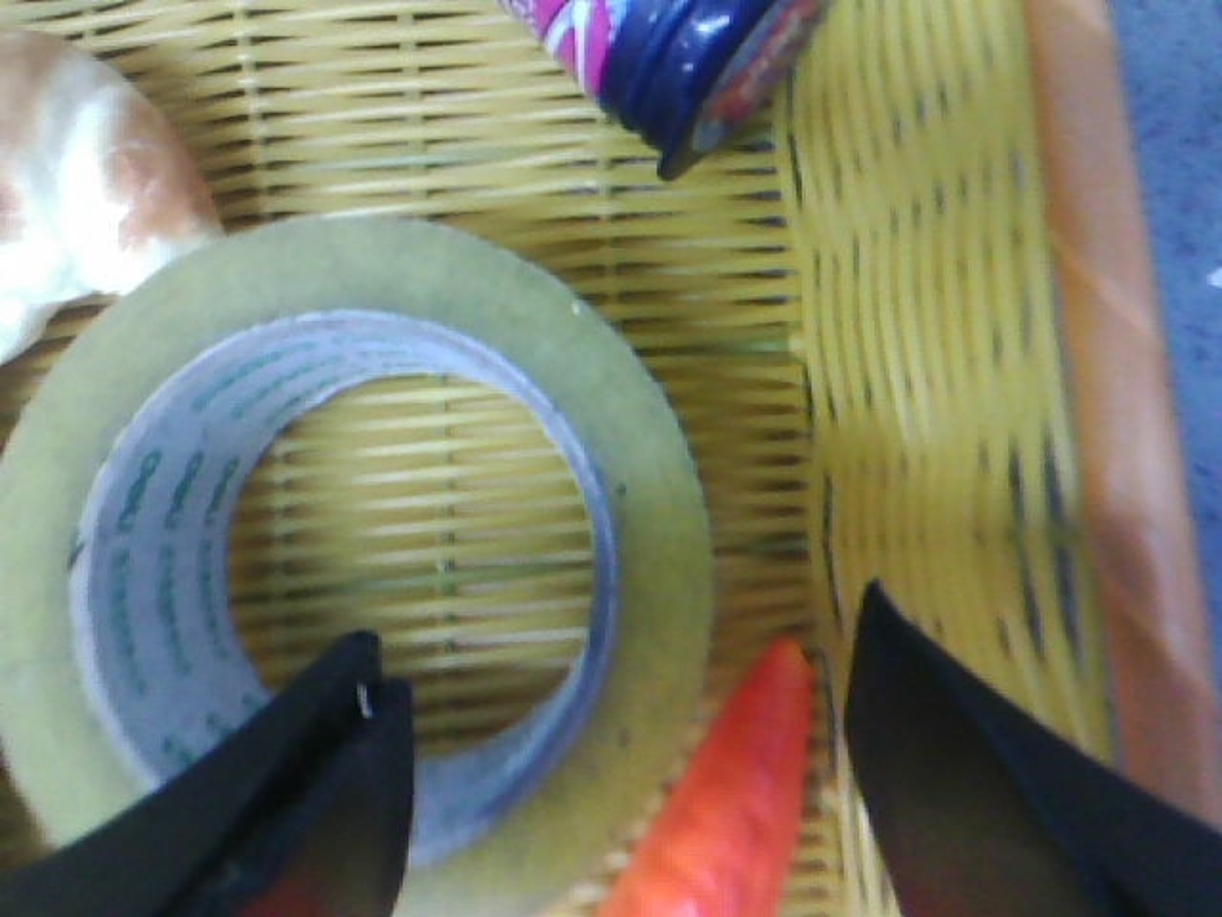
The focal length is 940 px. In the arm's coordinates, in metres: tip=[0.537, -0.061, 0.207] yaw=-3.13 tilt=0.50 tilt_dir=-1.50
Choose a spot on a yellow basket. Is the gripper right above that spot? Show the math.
Yellow basket: pixel (884, 304)
Going straight down, the gripper lands at: (633, 674)
Offset right in the image ≈ 0.045 m
Offset up in the image ≈ 0.061 m
Image right, in the arm's axes = (cos(yaw), sin(yaw)) = (cos(-3.13), sin(-3.13)) = (-1.000, -0.012)
Image up, in the arm's axes = (-sin(yaw), cos(yaw)) = (0.012, -1.000)
Move = offset right · image right + offset up · image up = 0.045 · (-1.000, -0.012) + 0.061 · (0.012, -1.000) = (-0.044, -0.062) m
Target = tip + move = (0.537, -0.061) + (-0.044, -0.062) = (0.493, -0.123) m
Distance to move = √((-0.044)² + (-0.062)²) = 0.076 m
Lined up (within 0.02 m)? 0.076 ≥ 0.02, so no
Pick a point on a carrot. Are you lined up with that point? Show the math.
Carrot: pixel (715, 854)
Going straight down, the gripper lands at: (633, 674)
Offset right in the image ≈ 0.012 m
Offset up in the image ≈ -0.032 m
Image right, in the arm's axes = (cos(yaw), sin(yaw)) = (cos(-3.13), sin(-3.13)) = (-1.000, -0.012)
Image up, in the arm's axes = (-sin(yaw), cos(yaw)) = (0.012, -1.000)
Move = offset right · image right + offset up · image up = 0.012 · (-1.000, -0.012) + (-0.032) · (0.012, -1.000) = (-0.012, 0.032) m
Target = tip + move = (0.537, -0.061) + (-0.012, 0.032) = (0.525, -0.029) m
Distance to move = √((-0.012)² + 0.032²) = 0.034 m
Lined up (within 0.02 m)? 0.034 ≥ 0.02, so no
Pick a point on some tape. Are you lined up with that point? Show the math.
Tape: pixel (138, 440)
Going straight down, the gripper lands at: (633, 674)
Offset right in the image ≈ -0.076 m
Offset up in the image ≈ 0.037 m
Image right, in the arm's axes = (cos(yaw), sin(yaw)) = (cos(-3.13), sin(-3.13)) = (-1.000, -0.012)
Image up, in the arm's axes = (-sin(yaw), cos(yaw)) = (0.012, -1.000)
Move = offset right · image right + offset up · image up = -0.076 · (-1.000, -0.012) + 0.037 · (0.012, -1.000) = (0.076, -0.036) m
Target = tip + move = (0.537, -0.061) + (0.076, -0.036) = (0.613, -0.097) m
Distance to move = √(0.076² + (-0.036)²) = 0.084 m
Lined up (within 0.02 m)? 0.084 ≥ 0.02, so no
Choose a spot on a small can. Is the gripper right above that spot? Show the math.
Small can: pixel (680, 71)
Going straight down, the gripper lands at: (633, 674)
Offset right in the image ≈ 0.010 m
Offset up in the image ≈ 0.098 m
Image right, in the arm's axes = (cos(yaw), sin(yaw)) = (cos(-3.13), sin(-3.13)) = (-1.000, -0.012)
Image up, in the arm's axes = (-sin(yaw), cos(yaw)) = (0.012, -1.000)
Move = offset right · image right + offset up · image up = 0.010 · (-1.000, -0.012) + 0.098 · (0.012, -1.000) = (-0.009, -0.098) m
Target = tip + move = (0.537, -0.061) + (-0.009, -0.098) = (0.528, -0.159) m
Distance to move = √((-0.009)² + (-0.098)²) = 0.098 m
Lined up (within 0.02 m)? 0.098 ≥ 0.02, so no
